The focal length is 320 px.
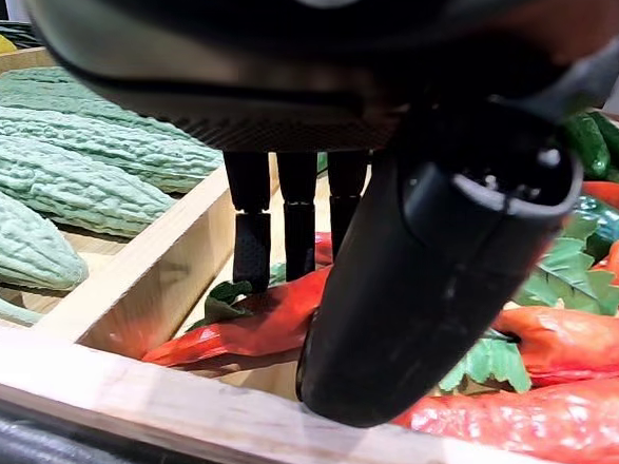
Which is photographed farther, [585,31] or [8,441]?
[8,441]

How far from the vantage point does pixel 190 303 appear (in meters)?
0.159

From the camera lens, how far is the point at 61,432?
80mm

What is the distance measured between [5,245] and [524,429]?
21.3 cm

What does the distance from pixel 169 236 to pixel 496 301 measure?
132 millimetres

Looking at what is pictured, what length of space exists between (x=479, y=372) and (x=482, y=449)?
0.038 m

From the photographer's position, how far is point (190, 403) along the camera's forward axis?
0.270 ft

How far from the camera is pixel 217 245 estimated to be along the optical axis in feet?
0.582

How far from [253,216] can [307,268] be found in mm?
36

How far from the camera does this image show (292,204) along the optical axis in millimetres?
140

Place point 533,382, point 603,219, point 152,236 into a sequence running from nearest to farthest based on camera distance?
point 533,382, point 152,236, point 603,219

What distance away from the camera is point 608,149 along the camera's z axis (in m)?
0.301

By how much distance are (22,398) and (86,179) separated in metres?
0.132

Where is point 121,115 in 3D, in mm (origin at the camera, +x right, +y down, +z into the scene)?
(-143, -89, 255)

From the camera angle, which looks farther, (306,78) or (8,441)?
(8,441)

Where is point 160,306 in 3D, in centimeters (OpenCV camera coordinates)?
(-6.2, 3.1, 13.5)

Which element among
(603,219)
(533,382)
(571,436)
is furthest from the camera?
(603,219)

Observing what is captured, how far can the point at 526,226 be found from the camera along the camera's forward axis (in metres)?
0.041

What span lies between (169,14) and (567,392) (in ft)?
0.480

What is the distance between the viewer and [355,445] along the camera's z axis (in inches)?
3.03

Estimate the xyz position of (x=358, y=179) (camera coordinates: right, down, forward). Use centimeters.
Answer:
(1.9, -2.1, 12.8)

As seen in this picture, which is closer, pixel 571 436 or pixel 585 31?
pixel 585 31

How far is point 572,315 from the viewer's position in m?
0.125
